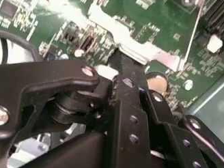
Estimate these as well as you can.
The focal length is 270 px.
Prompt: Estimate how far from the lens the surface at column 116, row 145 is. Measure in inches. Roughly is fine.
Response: 3 in.

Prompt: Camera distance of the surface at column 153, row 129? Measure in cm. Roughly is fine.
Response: 11 cm.

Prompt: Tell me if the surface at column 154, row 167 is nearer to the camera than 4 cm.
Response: Nope.

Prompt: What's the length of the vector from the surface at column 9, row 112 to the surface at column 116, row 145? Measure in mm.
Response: 31 mm.

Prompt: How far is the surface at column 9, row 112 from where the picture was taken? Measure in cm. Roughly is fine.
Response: 7 cm.

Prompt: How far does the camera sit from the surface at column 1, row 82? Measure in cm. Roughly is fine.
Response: 8 cm.

